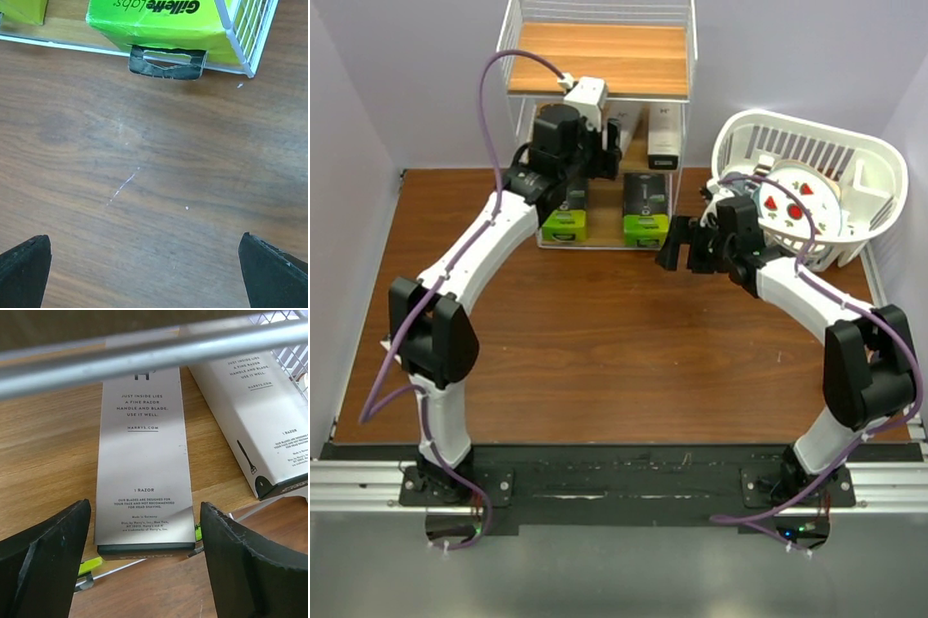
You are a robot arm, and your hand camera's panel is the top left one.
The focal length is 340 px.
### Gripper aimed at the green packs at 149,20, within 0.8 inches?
no

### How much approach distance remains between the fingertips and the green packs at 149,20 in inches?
5.1 inches

